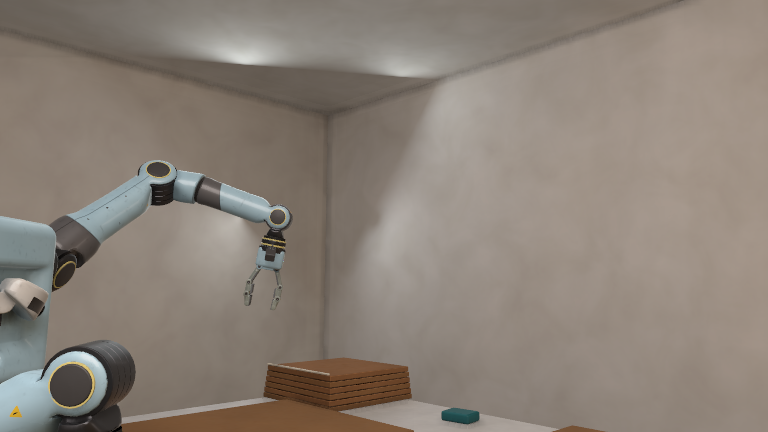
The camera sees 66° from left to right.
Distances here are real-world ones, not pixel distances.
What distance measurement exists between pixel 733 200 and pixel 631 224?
0.462 meters

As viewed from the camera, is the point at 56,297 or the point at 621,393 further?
the point at 56,297

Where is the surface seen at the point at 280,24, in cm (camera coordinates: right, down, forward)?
(-54.9, -101.5, 312.7)

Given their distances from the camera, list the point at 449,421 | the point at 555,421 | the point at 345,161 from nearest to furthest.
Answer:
the point at 449,421 → the point at 555,421 → the point at 345,161

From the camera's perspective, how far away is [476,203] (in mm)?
3621

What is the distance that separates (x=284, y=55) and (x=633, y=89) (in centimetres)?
196.9

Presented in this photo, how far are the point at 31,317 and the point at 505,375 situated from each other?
9.081 feet

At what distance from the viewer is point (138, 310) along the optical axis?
3.608 m

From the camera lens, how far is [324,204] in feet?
15.364

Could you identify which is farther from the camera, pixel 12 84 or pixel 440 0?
pixel 12 84

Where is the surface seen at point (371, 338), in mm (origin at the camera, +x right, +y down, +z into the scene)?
(-89, 869, 4185)

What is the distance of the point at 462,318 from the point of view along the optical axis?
3619mm

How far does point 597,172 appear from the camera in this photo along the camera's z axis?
3072mm

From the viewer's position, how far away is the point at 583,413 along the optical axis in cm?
301.0

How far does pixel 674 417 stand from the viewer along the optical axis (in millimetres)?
2697

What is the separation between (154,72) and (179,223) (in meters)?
0.985

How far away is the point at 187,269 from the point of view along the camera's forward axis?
3.847 meters

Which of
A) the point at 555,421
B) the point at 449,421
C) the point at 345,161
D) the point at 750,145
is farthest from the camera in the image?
the point at 345,161

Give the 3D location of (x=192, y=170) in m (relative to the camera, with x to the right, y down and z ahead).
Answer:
(-1.275, -0.303, 3.928)

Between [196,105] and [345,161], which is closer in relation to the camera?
[196,105]

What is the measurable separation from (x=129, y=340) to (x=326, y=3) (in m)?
2.285

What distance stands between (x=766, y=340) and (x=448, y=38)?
2.118 m

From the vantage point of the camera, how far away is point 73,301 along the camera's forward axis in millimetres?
3359
